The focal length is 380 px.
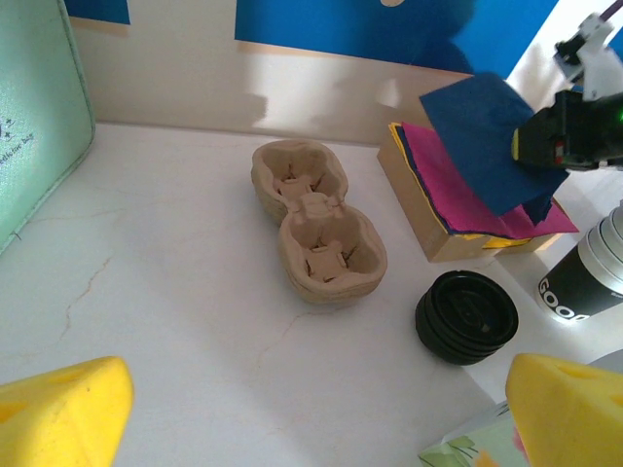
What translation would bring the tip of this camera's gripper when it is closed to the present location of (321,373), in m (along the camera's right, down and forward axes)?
(0.008, 0.104, 0.284)

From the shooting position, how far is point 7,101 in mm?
332

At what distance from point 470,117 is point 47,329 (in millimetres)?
500

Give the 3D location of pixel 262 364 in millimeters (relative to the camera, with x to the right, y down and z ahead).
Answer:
(-48, 127, 370)

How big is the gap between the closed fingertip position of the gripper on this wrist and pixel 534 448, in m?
0.050

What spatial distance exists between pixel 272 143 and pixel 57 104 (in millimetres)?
229

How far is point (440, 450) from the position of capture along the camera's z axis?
316 mm

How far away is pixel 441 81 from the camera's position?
58.0 cm

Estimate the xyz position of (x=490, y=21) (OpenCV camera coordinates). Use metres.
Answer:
(0.242, -0.287, 0.515)

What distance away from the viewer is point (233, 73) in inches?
20.70

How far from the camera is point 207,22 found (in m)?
0.469

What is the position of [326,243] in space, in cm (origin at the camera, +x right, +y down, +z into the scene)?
(1.6, 1.2, 43.9)

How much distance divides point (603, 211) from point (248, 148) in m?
0.617

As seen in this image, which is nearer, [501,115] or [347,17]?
[501,115]

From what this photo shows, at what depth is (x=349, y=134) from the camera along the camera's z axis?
63.8cm

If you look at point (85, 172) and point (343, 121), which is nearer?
point (85, 172)

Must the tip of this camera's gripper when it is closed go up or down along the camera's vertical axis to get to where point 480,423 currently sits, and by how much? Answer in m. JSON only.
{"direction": "down", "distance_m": 0.106}

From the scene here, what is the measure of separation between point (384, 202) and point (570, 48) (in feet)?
0.885

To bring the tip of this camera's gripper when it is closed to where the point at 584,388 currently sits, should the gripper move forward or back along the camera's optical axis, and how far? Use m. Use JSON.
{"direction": "back", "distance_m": 0.023}

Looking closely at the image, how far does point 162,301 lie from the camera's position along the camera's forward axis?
38.8 centimetres

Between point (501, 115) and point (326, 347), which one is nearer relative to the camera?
point (326, 347)

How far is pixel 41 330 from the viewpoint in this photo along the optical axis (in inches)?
13.61

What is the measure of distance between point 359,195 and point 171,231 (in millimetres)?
258

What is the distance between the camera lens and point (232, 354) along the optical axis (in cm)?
37.0

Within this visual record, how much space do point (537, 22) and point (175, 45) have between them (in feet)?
1.613

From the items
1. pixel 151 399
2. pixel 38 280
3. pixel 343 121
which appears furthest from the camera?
pixel 343 121

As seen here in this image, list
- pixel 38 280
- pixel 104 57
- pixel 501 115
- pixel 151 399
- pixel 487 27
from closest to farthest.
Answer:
pixel 151 399 < pixel 38 280 < pixel 501 115 < pixel 104 57 < pixel 487 27
